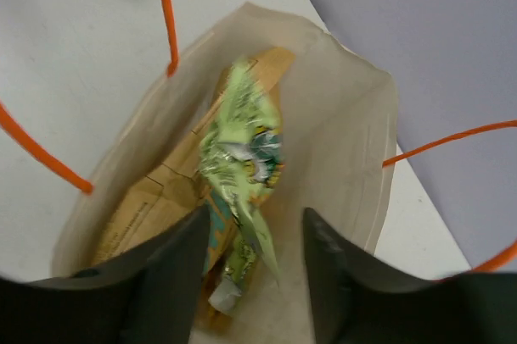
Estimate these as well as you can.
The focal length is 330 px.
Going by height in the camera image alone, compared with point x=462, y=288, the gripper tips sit higher.
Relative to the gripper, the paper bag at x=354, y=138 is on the right.
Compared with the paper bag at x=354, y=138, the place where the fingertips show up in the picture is lower.
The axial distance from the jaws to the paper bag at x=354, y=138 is 10.9 centimetres.
